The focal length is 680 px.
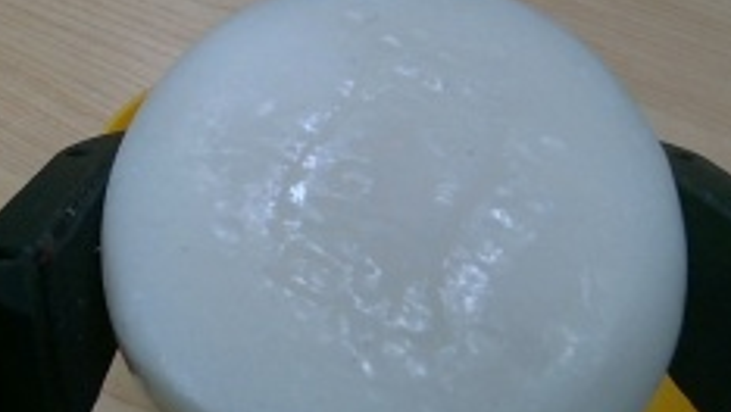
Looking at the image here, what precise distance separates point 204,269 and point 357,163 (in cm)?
1.9

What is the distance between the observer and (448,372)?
0.066m

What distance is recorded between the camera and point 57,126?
0.190 metres

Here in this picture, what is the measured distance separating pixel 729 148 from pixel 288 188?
162mm

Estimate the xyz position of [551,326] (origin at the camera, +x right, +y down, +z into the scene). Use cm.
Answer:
(1.8, 1.2, 6.8)

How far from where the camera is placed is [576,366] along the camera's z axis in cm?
6.8

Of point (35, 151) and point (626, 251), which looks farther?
point (35, 151)

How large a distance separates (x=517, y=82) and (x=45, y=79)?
16.6 cm

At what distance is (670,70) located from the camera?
7.86 inches

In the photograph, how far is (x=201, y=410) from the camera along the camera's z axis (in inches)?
2.61

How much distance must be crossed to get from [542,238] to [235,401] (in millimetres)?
34

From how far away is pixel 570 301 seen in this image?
69 millimetres

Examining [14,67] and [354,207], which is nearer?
[354,207]

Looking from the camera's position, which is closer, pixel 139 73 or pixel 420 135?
pixel 420 135

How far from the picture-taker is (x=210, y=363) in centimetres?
6.7

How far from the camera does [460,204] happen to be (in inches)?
2.79

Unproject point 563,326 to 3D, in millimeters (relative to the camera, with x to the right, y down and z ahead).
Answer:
(19, 12, 69)

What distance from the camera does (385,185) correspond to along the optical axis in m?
0.071

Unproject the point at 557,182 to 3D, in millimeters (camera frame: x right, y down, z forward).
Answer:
(20, -3, 73)

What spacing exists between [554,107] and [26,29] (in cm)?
18.4

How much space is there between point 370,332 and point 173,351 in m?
0.020
